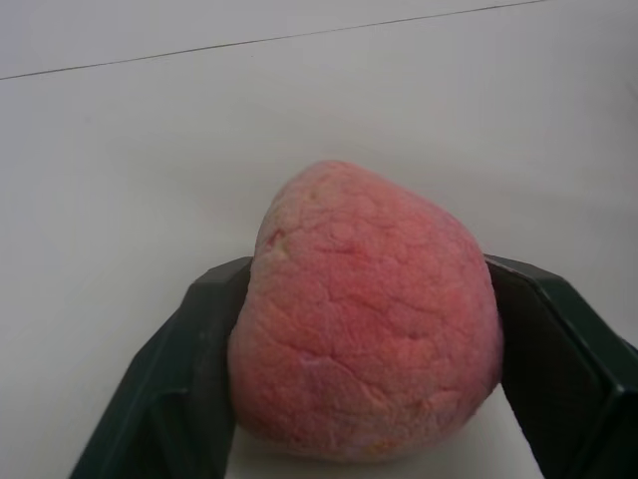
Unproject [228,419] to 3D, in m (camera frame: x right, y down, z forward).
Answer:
(-0.016, 0.031, 0.069)

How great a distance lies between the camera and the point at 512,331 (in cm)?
7.6

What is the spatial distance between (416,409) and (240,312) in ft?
0.111

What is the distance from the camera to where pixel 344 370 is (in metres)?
0.060

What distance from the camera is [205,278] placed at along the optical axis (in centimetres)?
7.8

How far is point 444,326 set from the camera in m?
0.064

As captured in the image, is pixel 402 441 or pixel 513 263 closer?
pixel 402 441

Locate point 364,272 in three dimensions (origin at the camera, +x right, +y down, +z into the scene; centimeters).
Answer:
(0.7, 0.5, 6.3)

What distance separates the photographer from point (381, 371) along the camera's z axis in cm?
6.0

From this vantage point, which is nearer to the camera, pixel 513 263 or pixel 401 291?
pixel 401 291

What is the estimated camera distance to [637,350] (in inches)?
2.40

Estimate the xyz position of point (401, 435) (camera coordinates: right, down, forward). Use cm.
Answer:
(1.3, 3.1, 6.3)

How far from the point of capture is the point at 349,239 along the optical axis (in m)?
0.066

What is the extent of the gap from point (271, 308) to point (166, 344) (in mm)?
17

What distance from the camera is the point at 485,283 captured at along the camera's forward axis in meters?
0.073

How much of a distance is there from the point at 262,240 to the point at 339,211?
0.054 feet

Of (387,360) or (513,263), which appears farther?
(513,263)

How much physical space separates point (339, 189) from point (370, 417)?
0.128 ft

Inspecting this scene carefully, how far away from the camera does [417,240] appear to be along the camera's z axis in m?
0.068
